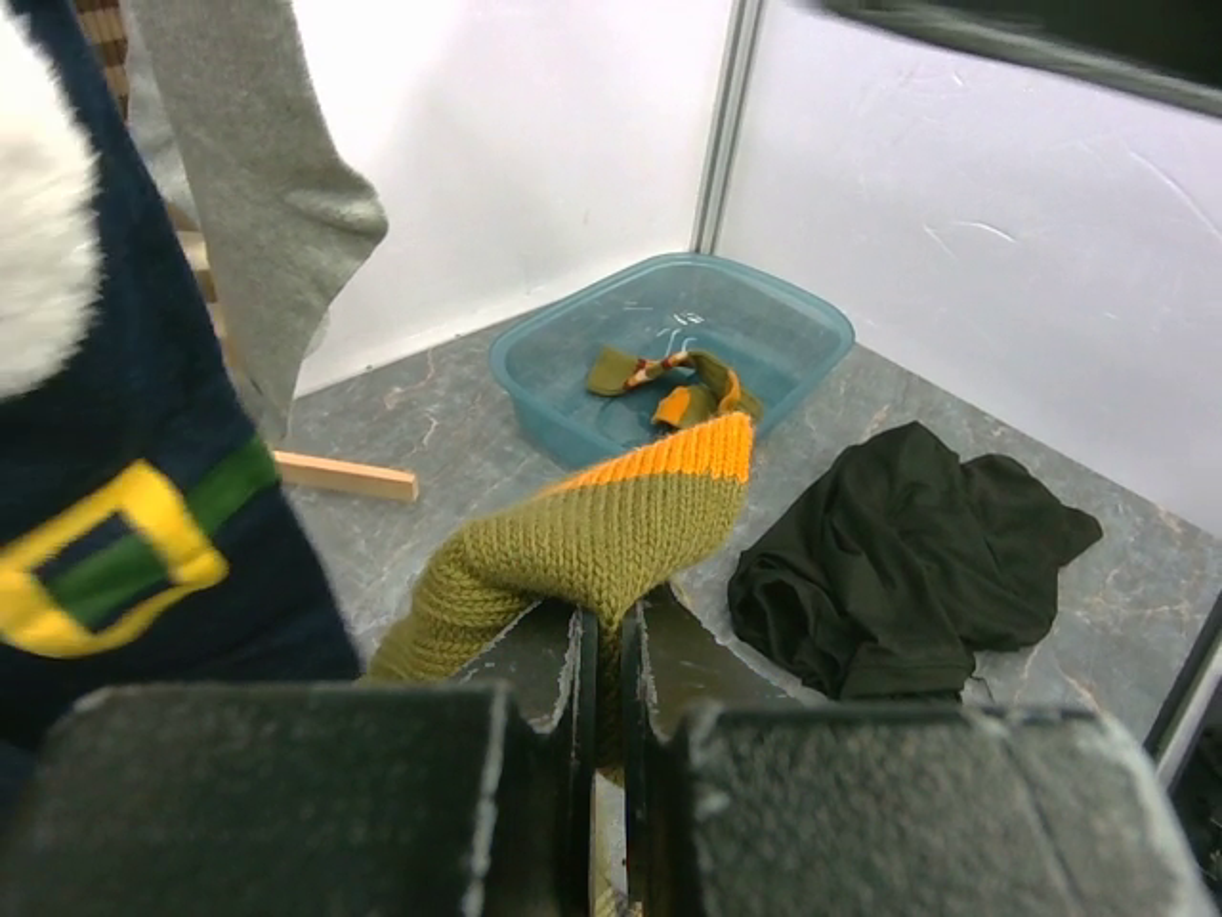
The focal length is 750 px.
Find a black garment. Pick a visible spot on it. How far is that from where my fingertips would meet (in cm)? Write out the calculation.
Where the fingertips would meet: pixel (613, 555), depth ≈ 14.9 cm
Black garment: pixel (913, 558), depth ≈ 56.4 cm
Forward = object depth - fingertip depth = 56.4 - 14.9 = 41.5 cm
Right of the fingertips ≈ 22.2 cm
Down from the fingertips ≈ 5.5 cm
Distance = √(forward² + right² + down²) = √(41.5² + 22.2² + 5.5²) = 47.4 cm
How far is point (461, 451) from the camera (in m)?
0.68
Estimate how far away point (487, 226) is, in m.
0.80
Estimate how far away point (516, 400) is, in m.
0.64
